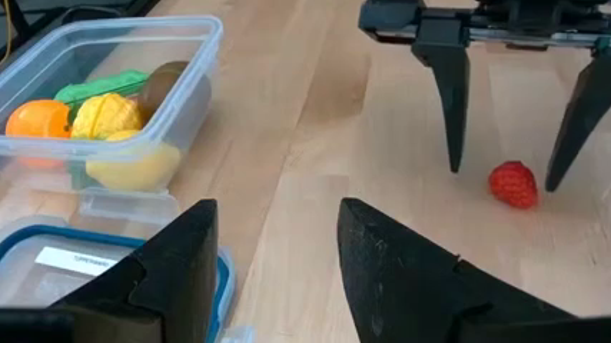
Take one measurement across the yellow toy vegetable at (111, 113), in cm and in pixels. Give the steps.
Actual span ≈ 4.8 cm
Edges: (73, 124), (137, 107)
Span in the image = √((137 − 73)² + (124 − 107)²) = 66 px
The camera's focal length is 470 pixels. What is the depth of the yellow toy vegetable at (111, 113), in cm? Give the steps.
Depth = focal length × actual span / span in the image = 470 × 4.8 / 66 = 34.2 cm
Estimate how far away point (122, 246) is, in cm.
28.6
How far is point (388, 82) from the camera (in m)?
0.379
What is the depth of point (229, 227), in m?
0.291
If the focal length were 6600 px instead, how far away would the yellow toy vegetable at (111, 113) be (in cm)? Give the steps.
Depth = focal length × actual span / span in the image = 6600 × 4.8 / 66 = 480.0 cm
